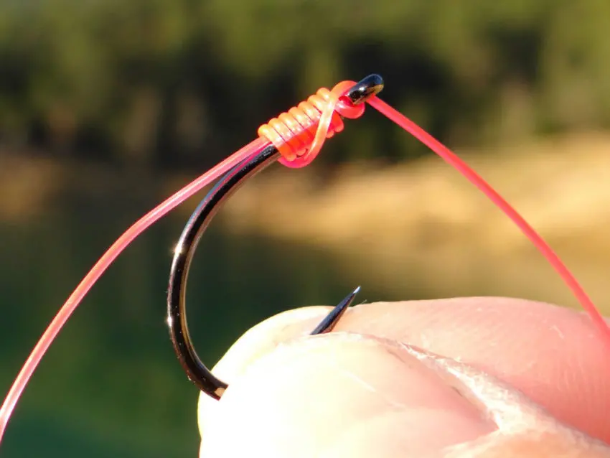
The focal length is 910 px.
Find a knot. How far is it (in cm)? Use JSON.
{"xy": [311, 125], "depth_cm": 7.6}
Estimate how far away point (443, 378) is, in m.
0.07
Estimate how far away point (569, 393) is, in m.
0.09
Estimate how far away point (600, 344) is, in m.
0.09
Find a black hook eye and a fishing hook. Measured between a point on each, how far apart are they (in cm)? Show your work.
Black hook eye: pixel (365, 89), depth ~ 7.5 cm
Fishing hook: pixel (196, 235), depth ~ 8.0 cm
Offset across the image ~ 1.9 cm
Depth offset = 8.0 - 7.5 = 0.5 cm
Total distance = sqrt(offset across the image**2 + depth offset**2) = sqrt(1.9**2 + 0.5**2) = 2.0 cm
